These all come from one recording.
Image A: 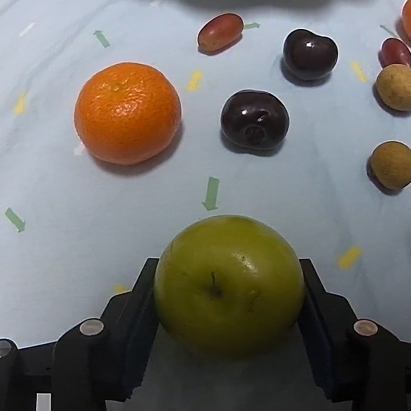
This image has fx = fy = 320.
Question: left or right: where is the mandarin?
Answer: Left.

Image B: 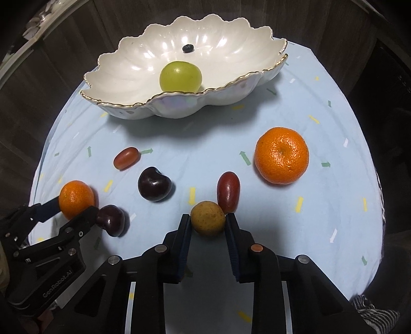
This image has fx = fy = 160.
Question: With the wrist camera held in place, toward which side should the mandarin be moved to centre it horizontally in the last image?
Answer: Right.

